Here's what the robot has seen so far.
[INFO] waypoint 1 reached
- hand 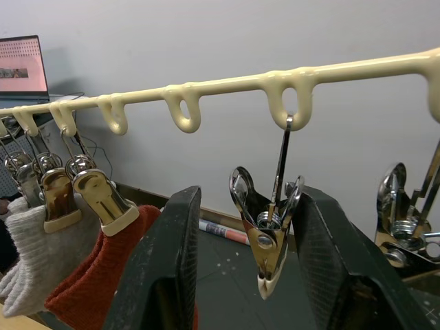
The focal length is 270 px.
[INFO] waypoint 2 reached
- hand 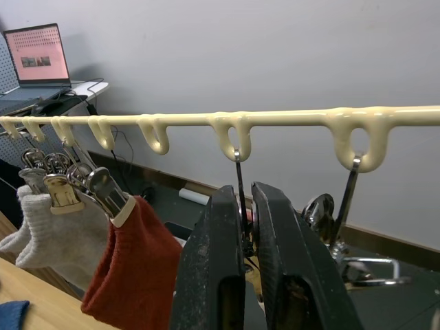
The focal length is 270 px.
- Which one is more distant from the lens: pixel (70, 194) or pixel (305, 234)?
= pixel (70, 194)
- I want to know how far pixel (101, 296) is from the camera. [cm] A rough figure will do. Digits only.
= 20
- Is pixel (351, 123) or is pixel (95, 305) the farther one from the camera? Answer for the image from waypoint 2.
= pixel (95, 305)
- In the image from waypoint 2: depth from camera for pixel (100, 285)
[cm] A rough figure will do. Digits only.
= 20
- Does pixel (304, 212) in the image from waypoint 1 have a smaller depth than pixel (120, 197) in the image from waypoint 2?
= Yep
